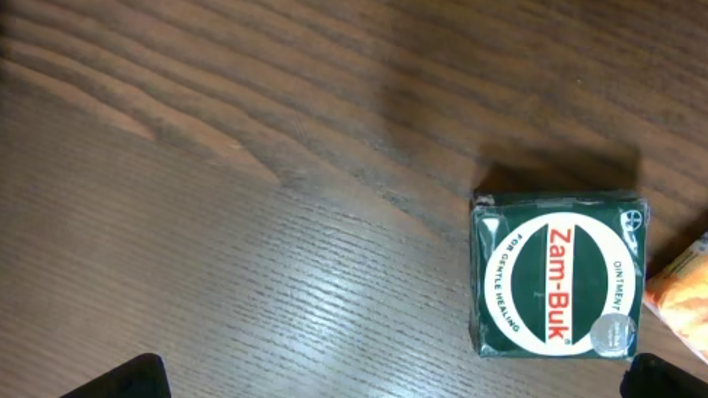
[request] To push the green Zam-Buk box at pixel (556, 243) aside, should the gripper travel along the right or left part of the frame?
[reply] Right.
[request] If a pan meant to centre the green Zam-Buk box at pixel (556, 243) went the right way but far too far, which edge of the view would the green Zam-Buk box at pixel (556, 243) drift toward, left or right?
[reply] Left.
